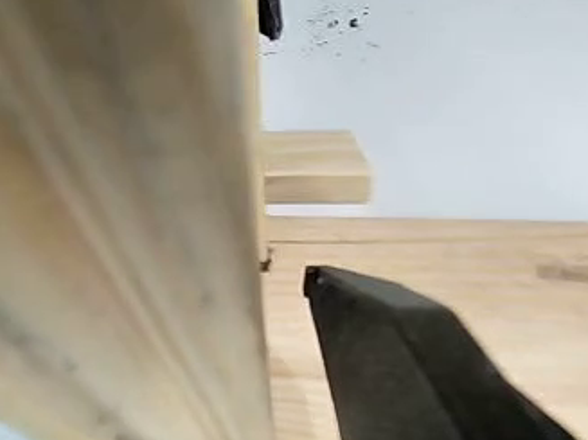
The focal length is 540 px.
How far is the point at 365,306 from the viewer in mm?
81

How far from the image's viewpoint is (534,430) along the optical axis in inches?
2.48

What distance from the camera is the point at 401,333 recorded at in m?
0.073

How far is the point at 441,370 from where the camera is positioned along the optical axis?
0.222 ft

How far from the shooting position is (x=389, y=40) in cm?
38.0

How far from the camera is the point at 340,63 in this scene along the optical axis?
0.361 meters
